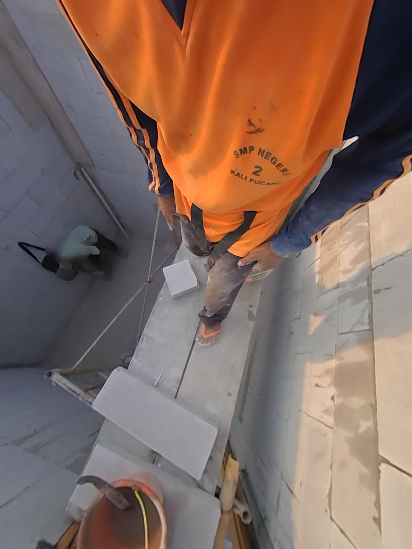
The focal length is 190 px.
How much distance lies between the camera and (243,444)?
1.957 m

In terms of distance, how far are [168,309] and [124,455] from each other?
29.42 inches

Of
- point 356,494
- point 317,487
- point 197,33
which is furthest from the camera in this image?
point 317,487

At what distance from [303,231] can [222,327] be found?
0.927 m

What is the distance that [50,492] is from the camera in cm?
106.4

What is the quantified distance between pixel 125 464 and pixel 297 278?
1572mm

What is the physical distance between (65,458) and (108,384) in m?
0.840

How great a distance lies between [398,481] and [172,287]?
1127 mm

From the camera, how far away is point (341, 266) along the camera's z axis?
1008mm

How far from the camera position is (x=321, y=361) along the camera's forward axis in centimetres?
94.7

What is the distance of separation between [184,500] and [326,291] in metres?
1.224

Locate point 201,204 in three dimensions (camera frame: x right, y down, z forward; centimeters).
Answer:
(-0.8, -13.5, 36.7)

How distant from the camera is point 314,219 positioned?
0.373 metres

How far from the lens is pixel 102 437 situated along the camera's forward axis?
3.126 feet

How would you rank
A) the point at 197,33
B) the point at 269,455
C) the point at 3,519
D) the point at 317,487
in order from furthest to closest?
the point at 269,455
the point at 3,519
the point at 317,487
the point at 197,33

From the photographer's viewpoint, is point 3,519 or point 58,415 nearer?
point 3,519

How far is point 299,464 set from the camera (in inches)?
35.59

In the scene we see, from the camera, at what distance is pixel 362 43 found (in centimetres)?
11.5

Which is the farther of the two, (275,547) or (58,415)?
(58,415)

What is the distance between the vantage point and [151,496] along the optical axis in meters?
0.690

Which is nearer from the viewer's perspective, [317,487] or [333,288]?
[317,487]

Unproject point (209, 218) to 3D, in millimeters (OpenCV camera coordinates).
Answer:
(8, -134, 458)

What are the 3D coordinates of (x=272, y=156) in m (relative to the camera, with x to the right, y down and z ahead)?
(0.068, -0.121, 0.196)
